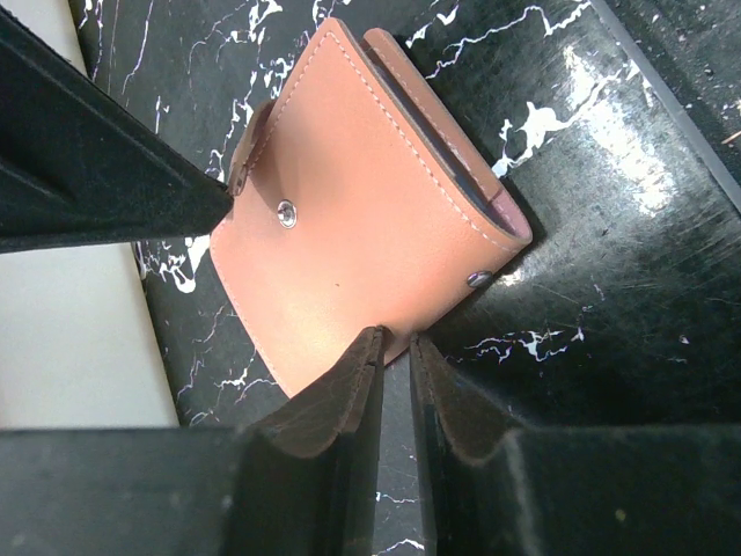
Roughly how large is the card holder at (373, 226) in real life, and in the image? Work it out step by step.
Physical span ≈ 8.3 cm
Opposite edges: (259, 109), (424, 328)
Apparent span = √((424 - 259)² + (328 - 109)²) = 274 px
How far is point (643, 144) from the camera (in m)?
0.103
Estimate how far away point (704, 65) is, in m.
0.101
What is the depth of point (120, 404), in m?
0.252
